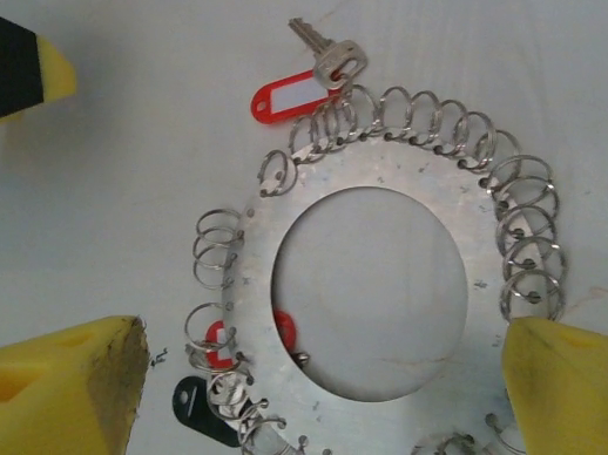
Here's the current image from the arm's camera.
> With the camera held level facing south, which way from centre lies the black tag seen at <193, 411>, west or east?
East.
> Which half of the photo, left or right, would you crop off to get rid of the black tag seen at <193, 411>?
Left.
> If you cropped rows off the top of the photo one at a time, which of the red-tagged key seen at <289, 97> or the black tag seen at <193, 411> would disappear first?
The red-tagged key.
